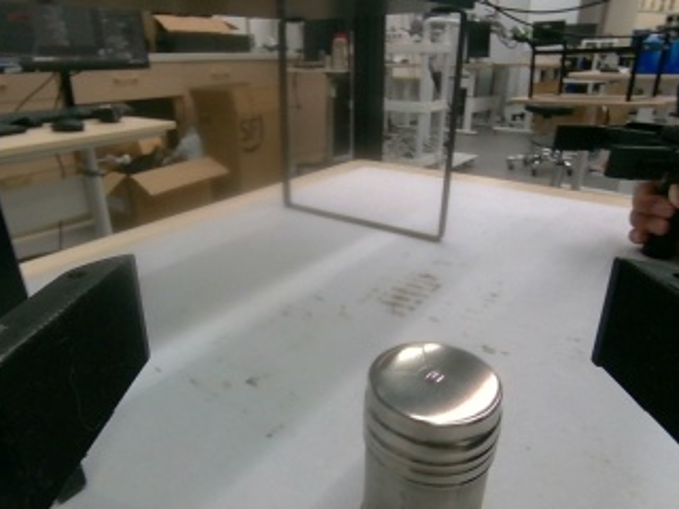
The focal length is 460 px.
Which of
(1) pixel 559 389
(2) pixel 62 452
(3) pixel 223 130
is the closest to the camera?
(2) pixel 62 452

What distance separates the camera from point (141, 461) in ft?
0.681

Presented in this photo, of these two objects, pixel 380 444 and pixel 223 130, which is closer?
pixel 380 444

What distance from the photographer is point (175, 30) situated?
106.38 inches

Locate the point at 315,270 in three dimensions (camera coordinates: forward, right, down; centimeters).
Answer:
(39.3, -2.1, 1.3)

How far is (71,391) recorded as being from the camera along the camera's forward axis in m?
0.066

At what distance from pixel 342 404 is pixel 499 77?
222.65 inches

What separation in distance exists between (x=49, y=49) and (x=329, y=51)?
1871mm

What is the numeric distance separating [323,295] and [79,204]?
171.4cm

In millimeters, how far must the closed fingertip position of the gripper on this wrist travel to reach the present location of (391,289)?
253

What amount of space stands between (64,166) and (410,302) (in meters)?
1.989

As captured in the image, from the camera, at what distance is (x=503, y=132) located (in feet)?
16.161

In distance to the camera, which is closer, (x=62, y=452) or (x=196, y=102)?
(x=62, y=452)

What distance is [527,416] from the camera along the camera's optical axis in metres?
0.237

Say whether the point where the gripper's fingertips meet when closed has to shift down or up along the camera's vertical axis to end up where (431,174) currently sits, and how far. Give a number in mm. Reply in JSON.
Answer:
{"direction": "up", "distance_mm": 121}

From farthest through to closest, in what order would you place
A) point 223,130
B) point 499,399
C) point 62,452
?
point 223,130 → point 499,399 → point 62,452

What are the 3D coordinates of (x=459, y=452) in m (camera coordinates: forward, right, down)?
(0.128, 0.033, 0.055)

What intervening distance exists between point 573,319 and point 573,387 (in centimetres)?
8.0

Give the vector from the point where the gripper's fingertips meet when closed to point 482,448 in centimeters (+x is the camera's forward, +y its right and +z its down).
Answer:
(1.9, 3.5, 5.3)

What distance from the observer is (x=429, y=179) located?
0.674 meters

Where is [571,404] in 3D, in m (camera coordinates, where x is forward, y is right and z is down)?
(0.246, 0.122, 0.079)

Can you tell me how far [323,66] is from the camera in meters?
2.974

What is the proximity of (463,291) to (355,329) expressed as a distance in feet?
0.334

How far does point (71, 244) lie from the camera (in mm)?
2187

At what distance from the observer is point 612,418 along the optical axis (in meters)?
0.236

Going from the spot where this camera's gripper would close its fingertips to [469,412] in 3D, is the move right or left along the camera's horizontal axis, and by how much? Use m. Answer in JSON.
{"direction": "right", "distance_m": 0.030}

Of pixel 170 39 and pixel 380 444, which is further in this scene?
pixel 170 39
